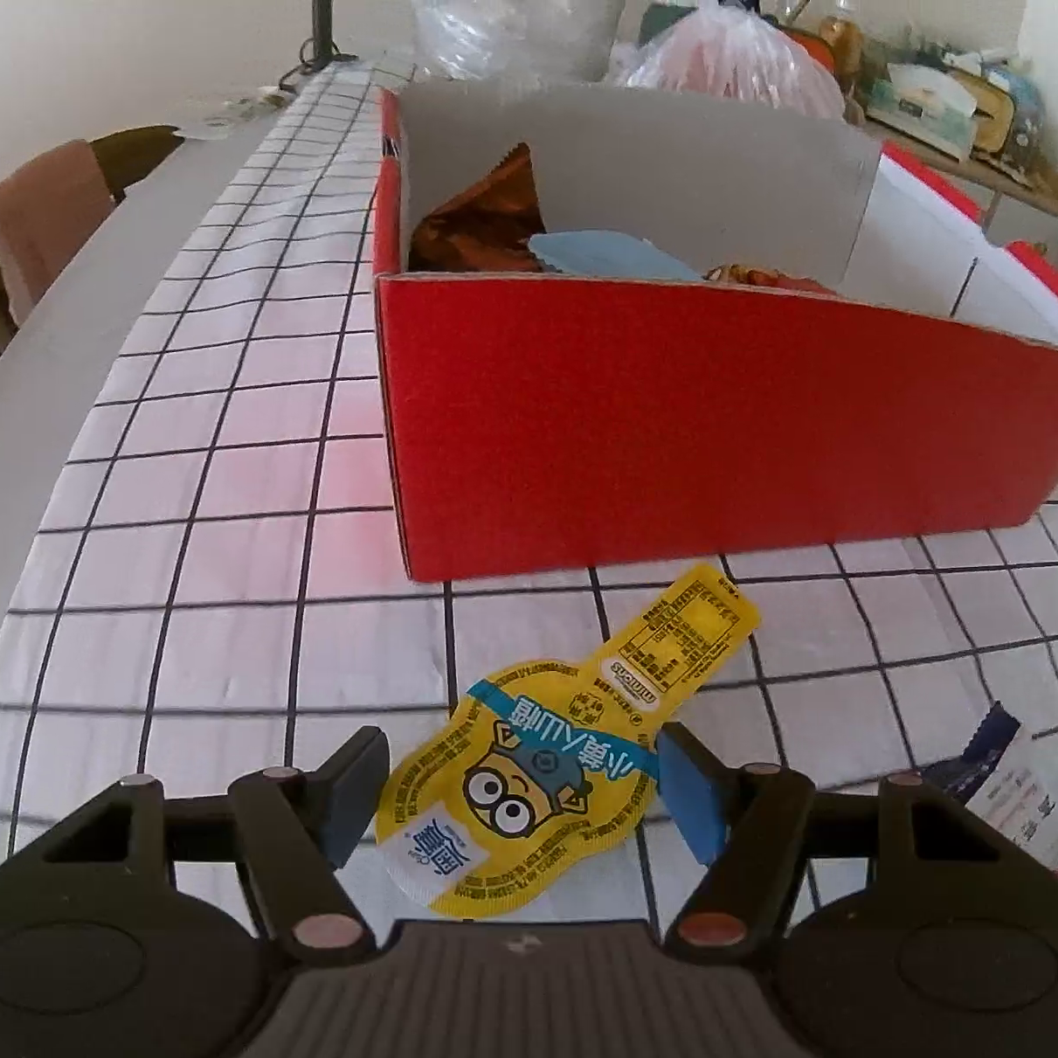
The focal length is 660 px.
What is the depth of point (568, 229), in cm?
30.4
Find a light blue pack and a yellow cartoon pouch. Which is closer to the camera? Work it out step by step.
Light blue pack: pixel (599, 254), depth ≈ 17.3 cm
Yellow cartoon pouch: pixel (529, 786), depth ≈ 14.1 cm
Comparison: 14.1 < 17.3
Closer: yellow cartoon pouch
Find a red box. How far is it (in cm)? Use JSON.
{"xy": [703, 436], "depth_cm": 16.1}
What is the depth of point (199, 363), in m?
0.268
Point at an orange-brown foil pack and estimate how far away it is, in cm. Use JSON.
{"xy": [486, 218], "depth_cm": 22.3}
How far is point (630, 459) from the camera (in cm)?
16.6
